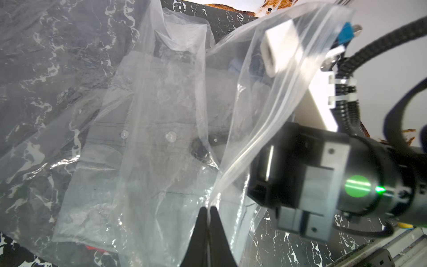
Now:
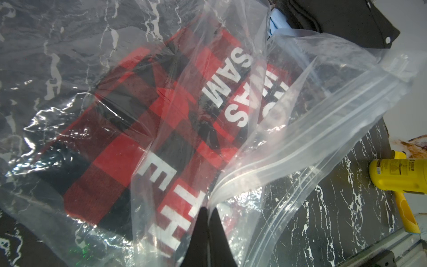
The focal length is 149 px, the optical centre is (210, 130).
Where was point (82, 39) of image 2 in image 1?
[93, 114]
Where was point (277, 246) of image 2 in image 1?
[260, 253]
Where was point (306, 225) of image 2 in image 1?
[287, 232]
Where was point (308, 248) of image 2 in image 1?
[292, 253]
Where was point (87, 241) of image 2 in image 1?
[103, 260]
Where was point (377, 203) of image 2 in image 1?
hidden
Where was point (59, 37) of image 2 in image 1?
[78, 117]
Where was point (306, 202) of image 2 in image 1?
hidden
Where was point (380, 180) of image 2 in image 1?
hidden
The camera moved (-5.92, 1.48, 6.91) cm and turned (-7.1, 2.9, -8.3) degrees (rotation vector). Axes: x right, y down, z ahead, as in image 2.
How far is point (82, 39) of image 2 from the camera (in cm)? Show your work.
In image 1: (93, 114)
Lens distortion: small, but non-square pixels can throw off triangulation
Estimated depth: about 18.3 cm
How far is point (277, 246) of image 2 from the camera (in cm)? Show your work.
In image 1: (260, 253)
Lens distortion: small, but non-square pixels can throw off triangulation
Estimated depth: about 24.5 cm
